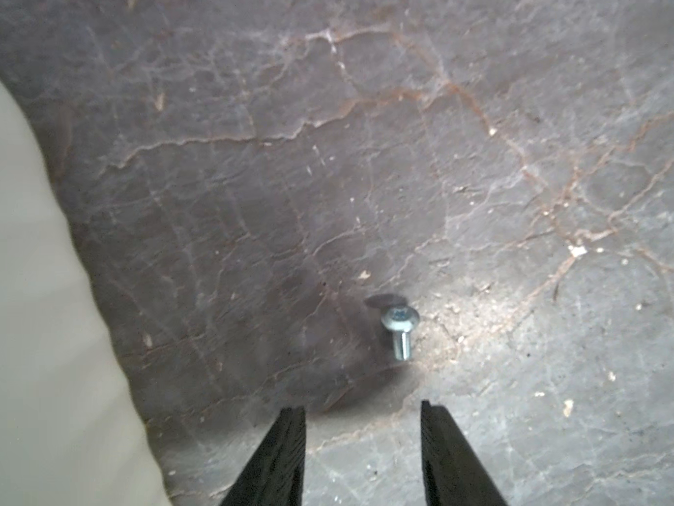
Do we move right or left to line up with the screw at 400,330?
right
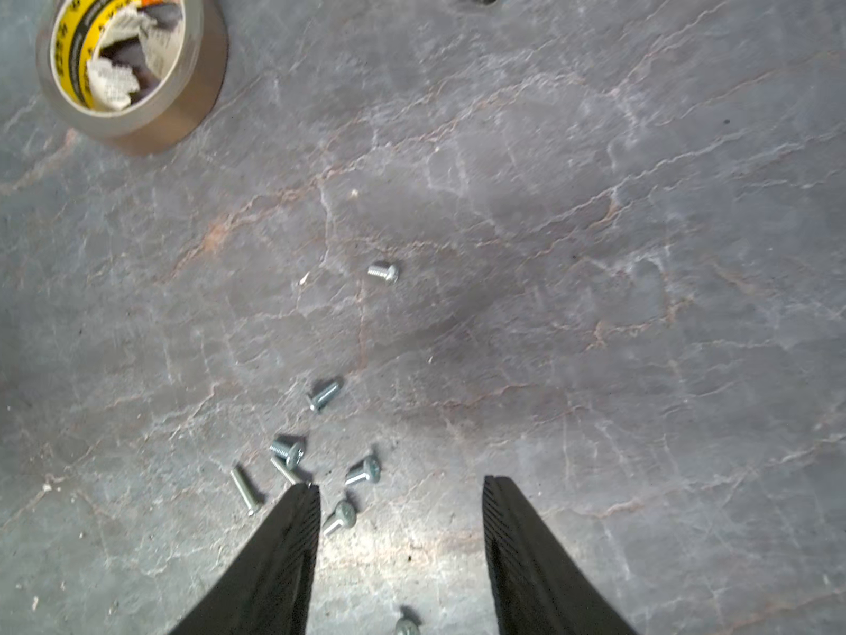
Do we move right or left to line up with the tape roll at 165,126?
left
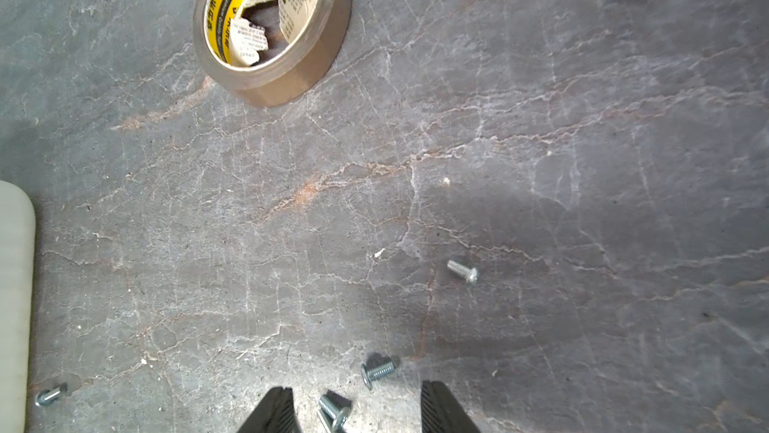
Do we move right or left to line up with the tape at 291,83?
left
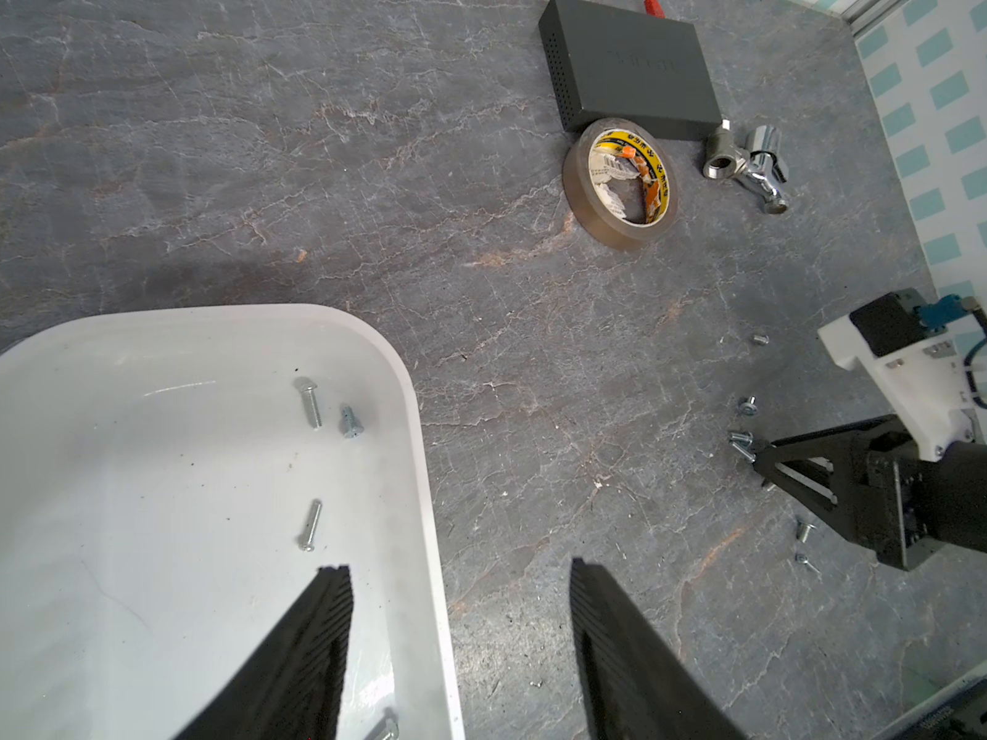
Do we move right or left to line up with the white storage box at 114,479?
left
